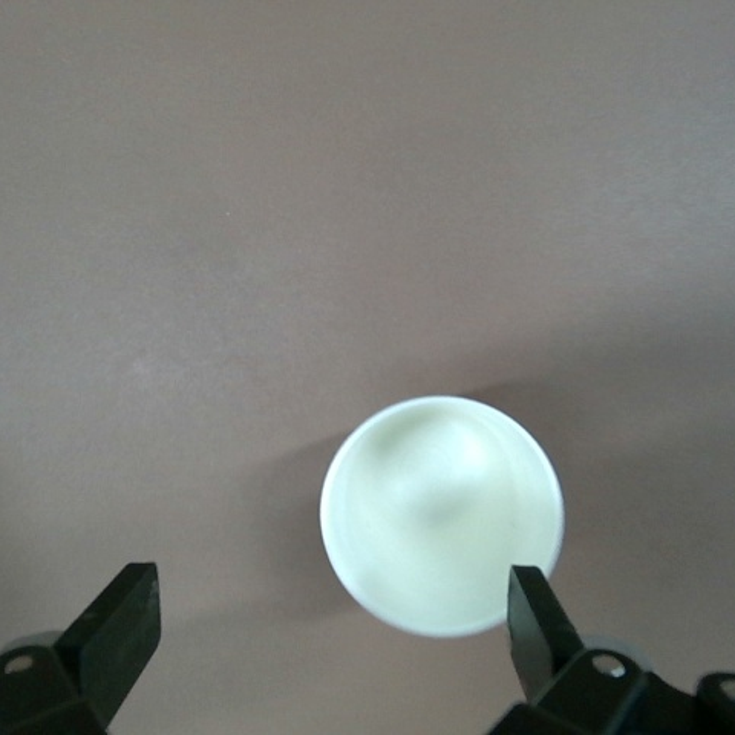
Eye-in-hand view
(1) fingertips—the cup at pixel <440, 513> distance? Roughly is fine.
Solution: Estimated at 4 in.
